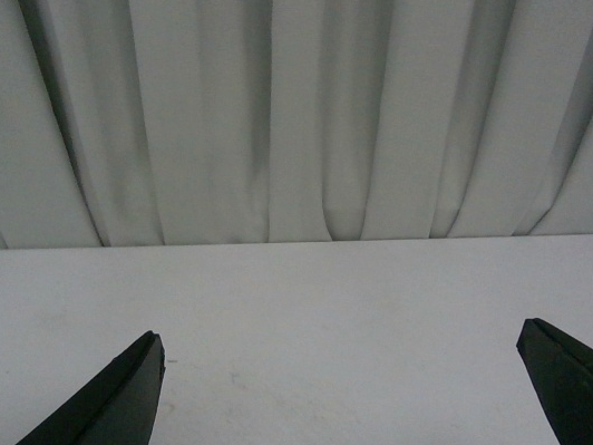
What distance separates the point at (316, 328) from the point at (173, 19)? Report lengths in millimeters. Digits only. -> 342
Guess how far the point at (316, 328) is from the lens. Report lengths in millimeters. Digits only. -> 472
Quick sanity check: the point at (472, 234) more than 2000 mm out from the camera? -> no
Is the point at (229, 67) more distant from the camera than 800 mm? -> no
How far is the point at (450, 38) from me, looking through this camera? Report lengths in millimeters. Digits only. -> 449
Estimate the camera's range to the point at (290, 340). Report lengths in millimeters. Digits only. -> 456
